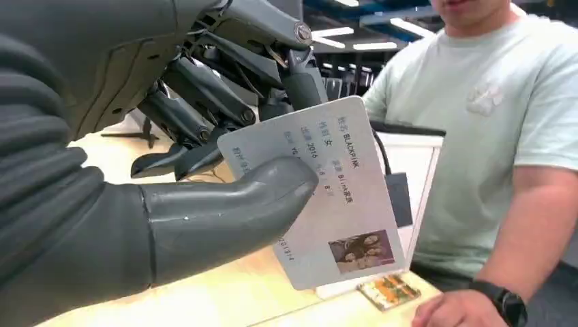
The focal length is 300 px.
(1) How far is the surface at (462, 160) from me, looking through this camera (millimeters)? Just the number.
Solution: 620
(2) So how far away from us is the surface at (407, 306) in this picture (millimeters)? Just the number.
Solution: 439
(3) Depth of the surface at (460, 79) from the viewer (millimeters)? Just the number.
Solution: 630
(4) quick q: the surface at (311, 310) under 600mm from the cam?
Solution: yes
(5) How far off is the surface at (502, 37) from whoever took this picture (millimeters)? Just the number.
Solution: 585
